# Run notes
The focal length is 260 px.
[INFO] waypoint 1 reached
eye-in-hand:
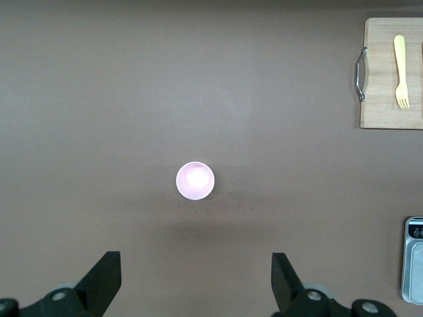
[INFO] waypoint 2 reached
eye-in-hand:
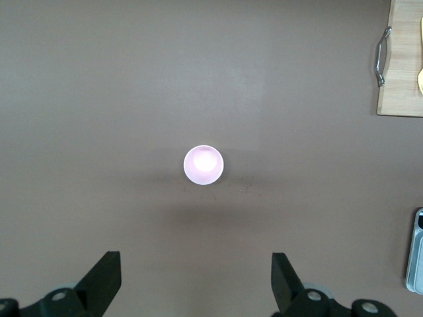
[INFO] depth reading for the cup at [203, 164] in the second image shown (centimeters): 55.2
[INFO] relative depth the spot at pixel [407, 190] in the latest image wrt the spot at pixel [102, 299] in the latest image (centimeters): 44.9
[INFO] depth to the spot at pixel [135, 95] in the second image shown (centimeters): 55.2
